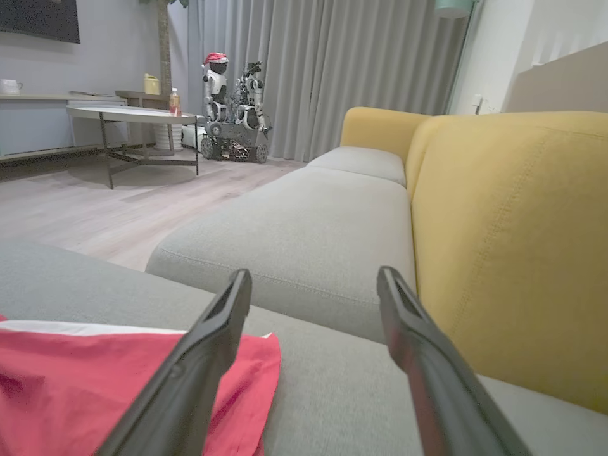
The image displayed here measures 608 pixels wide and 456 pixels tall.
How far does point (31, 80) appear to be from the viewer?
2.223 meters

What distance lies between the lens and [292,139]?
381.1cm

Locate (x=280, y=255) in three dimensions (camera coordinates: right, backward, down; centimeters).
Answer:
(-4.6, -62.2, 5.5)

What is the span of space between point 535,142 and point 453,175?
265mm

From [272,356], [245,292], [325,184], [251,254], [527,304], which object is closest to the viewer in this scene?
[245,292]

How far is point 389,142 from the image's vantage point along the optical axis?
2.665 meters

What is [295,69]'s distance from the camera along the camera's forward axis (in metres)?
3.580

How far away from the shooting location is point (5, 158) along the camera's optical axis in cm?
189.0

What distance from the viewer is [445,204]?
65.1 cm

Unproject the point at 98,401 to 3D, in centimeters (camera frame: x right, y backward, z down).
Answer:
(-14.8, -21.5, 12.5)

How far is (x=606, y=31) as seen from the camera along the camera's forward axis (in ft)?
3.938

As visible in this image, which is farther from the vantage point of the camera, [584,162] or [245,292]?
[584,162]

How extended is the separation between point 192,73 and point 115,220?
2.807 m

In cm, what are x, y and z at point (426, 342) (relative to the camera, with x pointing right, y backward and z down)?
(3.0, -7.3, 2.8)

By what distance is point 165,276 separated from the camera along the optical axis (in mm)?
624

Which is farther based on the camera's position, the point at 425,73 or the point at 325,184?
the point at 425,73

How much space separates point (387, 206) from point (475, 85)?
5.501ft

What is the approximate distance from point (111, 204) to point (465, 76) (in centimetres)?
276.0

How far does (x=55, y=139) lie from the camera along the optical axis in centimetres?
217.7

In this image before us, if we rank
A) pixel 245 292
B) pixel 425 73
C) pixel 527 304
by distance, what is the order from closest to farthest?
pixel 245 292 → pixel 527 304 → pixel 425 73

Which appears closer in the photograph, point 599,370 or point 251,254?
point 599,370

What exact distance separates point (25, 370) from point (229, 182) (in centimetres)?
238.8

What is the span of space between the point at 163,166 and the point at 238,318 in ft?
9.698
